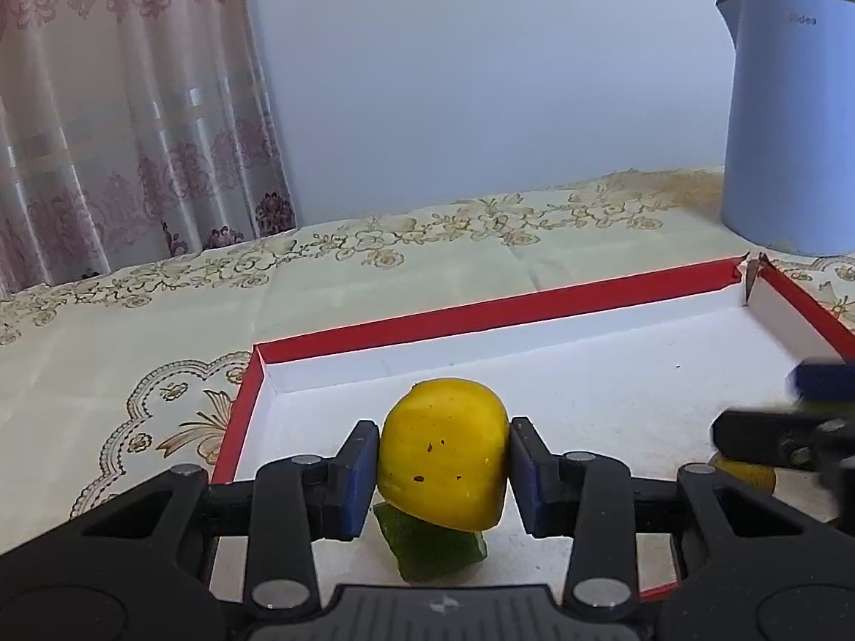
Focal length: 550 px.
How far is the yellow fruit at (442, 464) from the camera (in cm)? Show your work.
Real span ≈ 4.0 cm
Edge pixels: (438, 524), (449, 378)
Span in the image = √((449 - 438)² + (524 - 378)²) = 146 px
Distance from the camera = focal length × real span / span in the image = 550 × 4.0 / 146 = 15.1 cm
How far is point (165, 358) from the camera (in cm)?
37.2
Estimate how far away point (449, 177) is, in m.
1.176
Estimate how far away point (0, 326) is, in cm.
45.3
